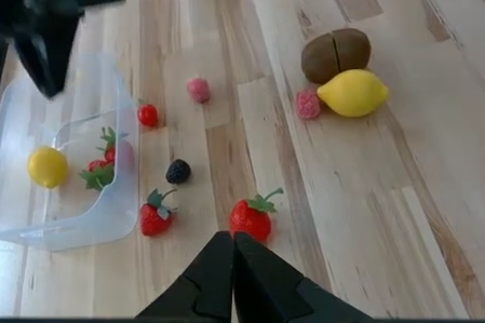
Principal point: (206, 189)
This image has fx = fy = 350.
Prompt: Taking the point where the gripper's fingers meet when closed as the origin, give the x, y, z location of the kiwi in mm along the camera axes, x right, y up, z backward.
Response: (113, 148, -218)

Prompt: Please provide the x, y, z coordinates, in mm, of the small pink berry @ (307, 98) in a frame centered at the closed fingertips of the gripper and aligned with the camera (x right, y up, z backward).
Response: (89, 107, -231)

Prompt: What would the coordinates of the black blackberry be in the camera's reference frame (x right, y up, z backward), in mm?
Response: (-28, 14, -350)

